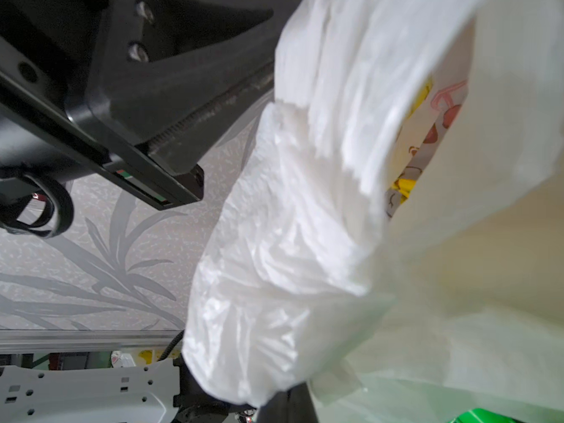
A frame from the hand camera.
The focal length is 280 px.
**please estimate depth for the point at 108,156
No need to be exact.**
0.11 m

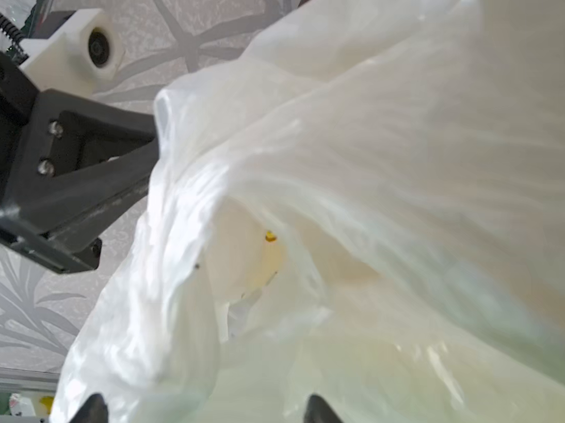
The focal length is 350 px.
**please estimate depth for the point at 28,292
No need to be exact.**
0.60 m

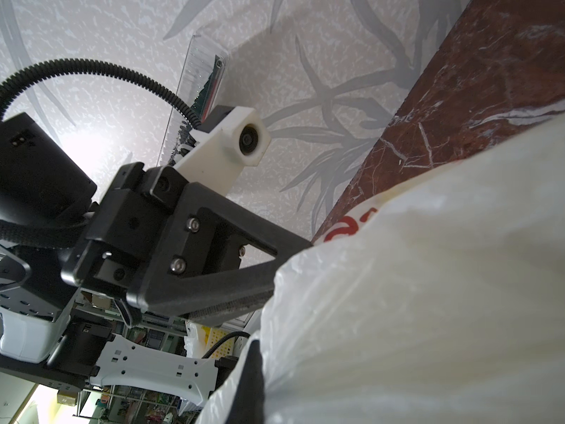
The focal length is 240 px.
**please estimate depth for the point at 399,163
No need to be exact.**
0.41 m

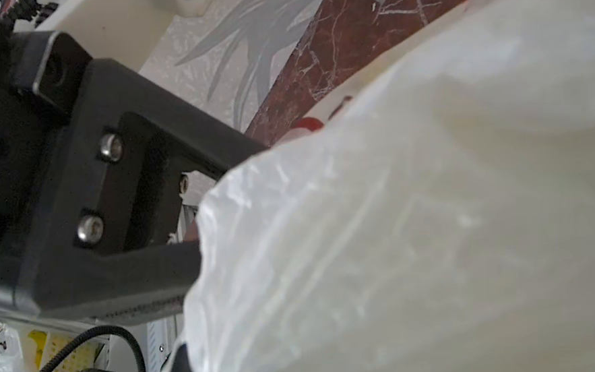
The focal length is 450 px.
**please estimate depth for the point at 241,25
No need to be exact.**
0.60 m

